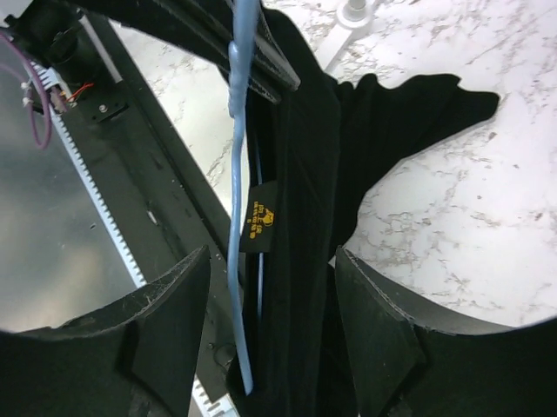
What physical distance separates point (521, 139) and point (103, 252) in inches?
24.81

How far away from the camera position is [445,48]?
0.524 meters

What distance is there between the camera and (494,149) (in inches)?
19.16

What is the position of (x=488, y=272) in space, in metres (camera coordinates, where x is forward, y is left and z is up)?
(0.454, -0.285, -0.085)

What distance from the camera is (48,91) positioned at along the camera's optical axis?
1.833 ft

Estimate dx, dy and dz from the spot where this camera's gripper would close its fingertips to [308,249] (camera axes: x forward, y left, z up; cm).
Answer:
(6.0, -2.1, -0.4)

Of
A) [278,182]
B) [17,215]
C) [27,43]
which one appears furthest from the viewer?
[17,215]

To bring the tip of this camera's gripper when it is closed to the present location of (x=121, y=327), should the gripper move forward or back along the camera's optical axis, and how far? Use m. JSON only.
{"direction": "back", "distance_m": 0.082}

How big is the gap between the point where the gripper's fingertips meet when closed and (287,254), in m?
0.050

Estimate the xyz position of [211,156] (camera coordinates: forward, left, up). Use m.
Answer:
(0.516, 0.100, 0.079)

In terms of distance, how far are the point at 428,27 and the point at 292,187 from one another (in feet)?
1.598

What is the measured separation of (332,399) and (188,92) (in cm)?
49.0

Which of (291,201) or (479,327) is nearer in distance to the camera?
(479,327)

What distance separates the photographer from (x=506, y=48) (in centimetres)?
51.7

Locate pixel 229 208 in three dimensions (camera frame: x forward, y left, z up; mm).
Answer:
(498, 70, 2)

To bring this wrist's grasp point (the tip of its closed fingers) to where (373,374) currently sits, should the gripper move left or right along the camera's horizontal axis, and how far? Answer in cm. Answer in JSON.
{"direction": "right", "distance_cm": 2.9}

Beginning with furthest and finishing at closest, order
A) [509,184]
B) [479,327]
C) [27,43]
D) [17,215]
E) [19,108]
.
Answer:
[19,108] > [17,215] > [509,184] > [27,43] > [479,327]

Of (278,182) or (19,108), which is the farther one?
(19,108)

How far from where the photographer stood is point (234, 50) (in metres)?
0.146

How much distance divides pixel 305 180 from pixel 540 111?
0.483 meters

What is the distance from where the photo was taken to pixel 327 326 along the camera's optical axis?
17.41 inches

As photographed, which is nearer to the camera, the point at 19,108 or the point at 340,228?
the point at 340,228

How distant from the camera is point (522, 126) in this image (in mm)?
491

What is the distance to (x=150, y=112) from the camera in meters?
0.540

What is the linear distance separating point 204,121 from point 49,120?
10.02 inches

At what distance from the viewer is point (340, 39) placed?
1.701 feet

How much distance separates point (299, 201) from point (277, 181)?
0.72 inches
